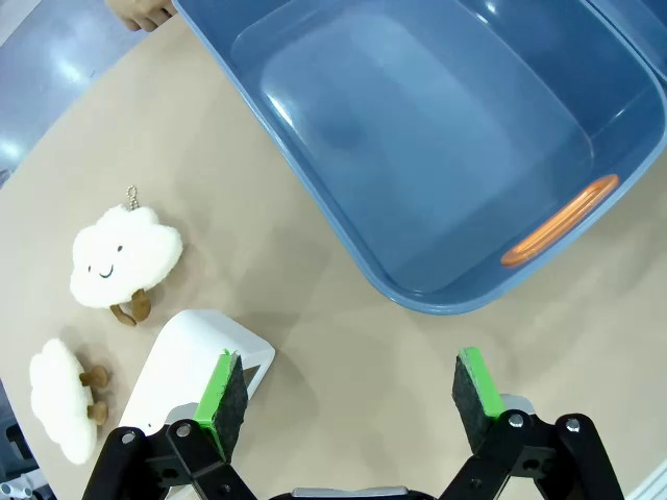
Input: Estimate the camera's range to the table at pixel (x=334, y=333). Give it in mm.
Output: about 244 mm
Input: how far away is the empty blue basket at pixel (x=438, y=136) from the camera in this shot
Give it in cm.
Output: about 24.5 cm
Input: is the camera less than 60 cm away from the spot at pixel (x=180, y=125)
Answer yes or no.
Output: yes
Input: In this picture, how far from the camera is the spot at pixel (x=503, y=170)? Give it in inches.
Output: about 9.2 in
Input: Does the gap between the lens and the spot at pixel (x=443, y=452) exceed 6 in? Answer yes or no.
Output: yes
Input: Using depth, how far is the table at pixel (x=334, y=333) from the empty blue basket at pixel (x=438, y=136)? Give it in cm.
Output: about 15.1 cm
